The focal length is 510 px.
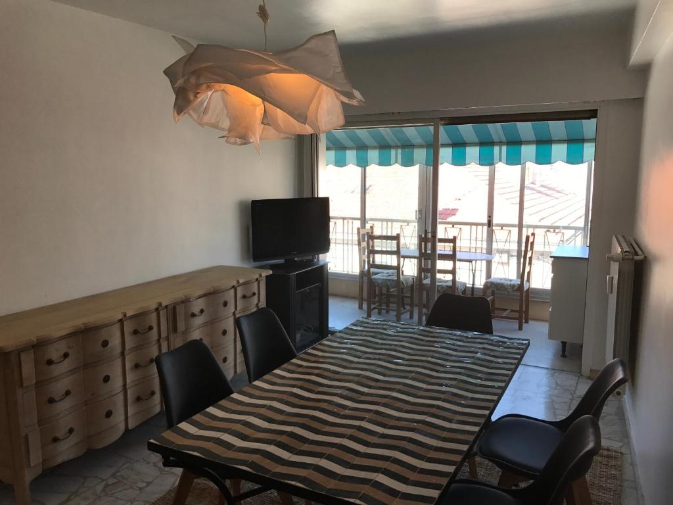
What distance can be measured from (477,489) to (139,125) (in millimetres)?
3077

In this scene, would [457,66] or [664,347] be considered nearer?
[664,347]

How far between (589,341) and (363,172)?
12.9 ft

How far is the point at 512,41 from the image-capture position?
405cm

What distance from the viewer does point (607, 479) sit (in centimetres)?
271

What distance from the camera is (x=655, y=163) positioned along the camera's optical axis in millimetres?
2811

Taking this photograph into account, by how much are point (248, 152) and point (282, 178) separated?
1.84 ft

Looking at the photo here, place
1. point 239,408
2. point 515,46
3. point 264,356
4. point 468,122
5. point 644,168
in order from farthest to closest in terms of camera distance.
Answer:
point 468,122 > point 515,46 > point 644,168 > point 264,356 > point 239,408

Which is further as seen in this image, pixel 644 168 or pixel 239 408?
pixel 644 168

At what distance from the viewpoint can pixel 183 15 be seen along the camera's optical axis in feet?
11.0

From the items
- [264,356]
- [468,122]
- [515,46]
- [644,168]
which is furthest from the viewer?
[468,122]

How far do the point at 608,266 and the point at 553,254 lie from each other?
0.60 meters

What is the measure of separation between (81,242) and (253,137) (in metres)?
1.80

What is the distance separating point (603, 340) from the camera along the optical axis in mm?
4113

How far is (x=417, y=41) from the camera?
4.09 meters

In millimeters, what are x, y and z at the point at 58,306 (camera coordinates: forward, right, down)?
(2961, -1610, 314)

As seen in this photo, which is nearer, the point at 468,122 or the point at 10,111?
the point at 10,111

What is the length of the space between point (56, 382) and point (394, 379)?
166 cm

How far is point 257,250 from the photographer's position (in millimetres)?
4523

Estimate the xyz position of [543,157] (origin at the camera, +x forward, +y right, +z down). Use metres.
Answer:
(6.14, 2.48, -1.14)

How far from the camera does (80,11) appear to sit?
10.2 feet

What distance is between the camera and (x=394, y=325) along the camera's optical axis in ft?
10.1

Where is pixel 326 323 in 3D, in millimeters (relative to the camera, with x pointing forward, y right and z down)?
(5129, -102, 709)
